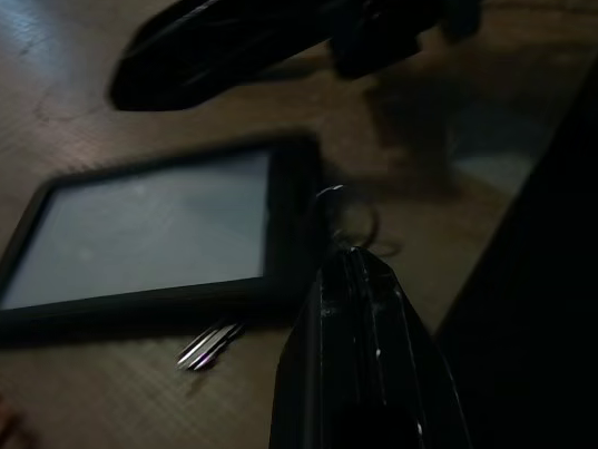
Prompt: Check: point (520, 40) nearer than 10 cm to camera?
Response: No

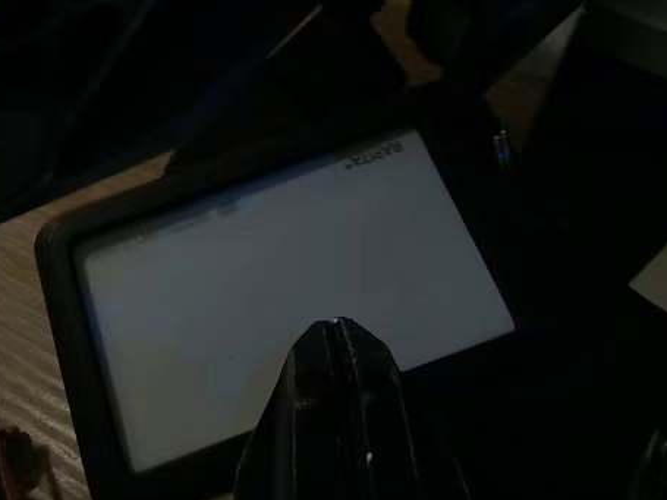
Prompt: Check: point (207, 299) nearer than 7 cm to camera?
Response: No

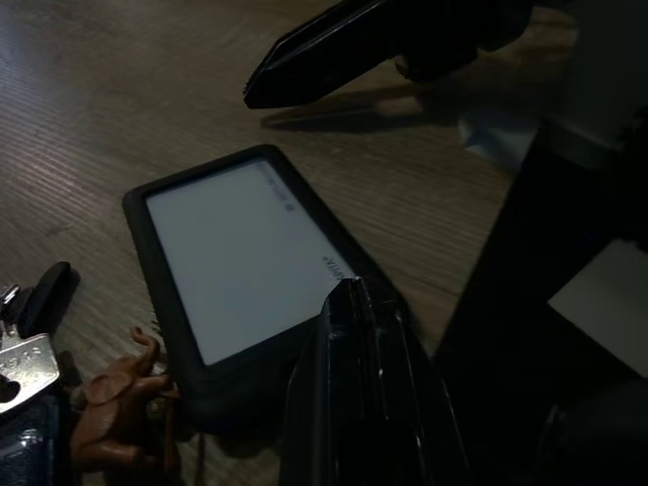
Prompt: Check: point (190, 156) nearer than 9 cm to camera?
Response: No

